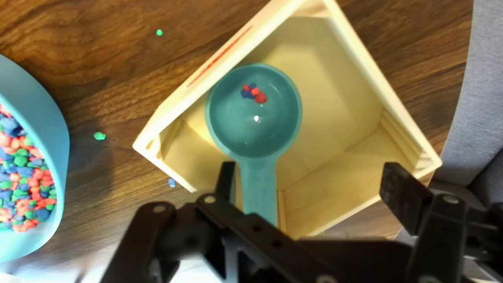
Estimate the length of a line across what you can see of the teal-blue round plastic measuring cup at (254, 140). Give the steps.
Real size: about 5.1 cm
Edge pixels: (209, 130), (287, 148)
Apparent size = sqrt((287 - 209)^2 + (148 - 130)^2) = 80 px
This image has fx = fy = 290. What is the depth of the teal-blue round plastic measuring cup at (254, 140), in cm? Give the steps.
Distance = focal length * real size / apparent size = 290 * 5.1 / 80 = 18.5 cm
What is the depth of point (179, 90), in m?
0.20
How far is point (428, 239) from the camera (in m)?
0.09
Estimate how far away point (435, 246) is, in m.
0.08
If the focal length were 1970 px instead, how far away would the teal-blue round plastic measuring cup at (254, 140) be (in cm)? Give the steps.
Distance = focal length * real size / apparent size = 1970 * 5.1 / 80 = 125.6 cm
